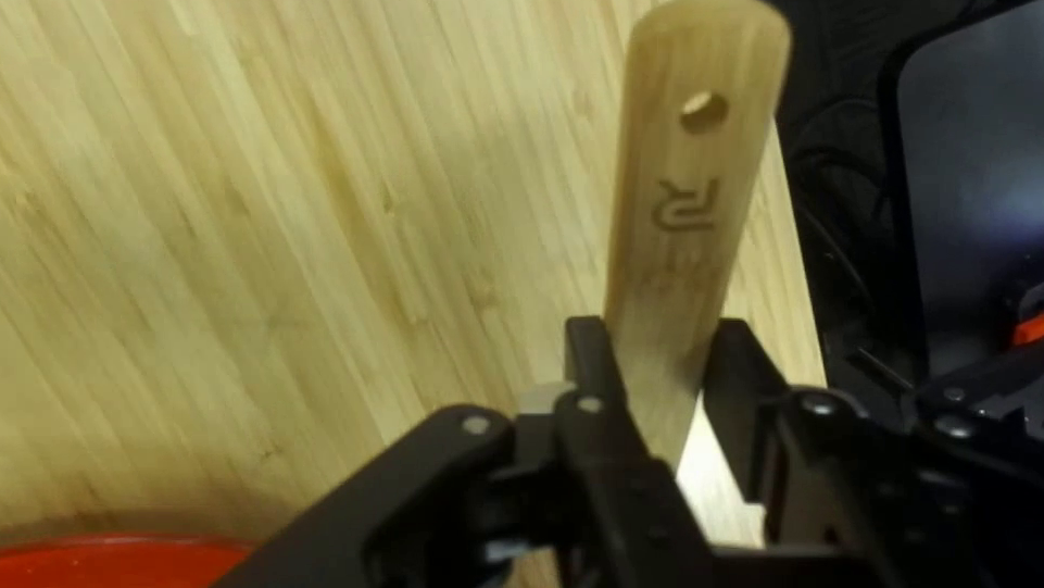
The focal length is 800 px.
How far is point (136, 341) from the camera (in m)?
0.23
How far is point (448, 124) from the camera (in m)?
0.23
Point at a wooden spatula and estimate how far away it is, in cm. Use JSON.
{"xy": [711, 40], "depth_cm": 11.9}
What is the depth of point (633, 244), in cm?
14.5
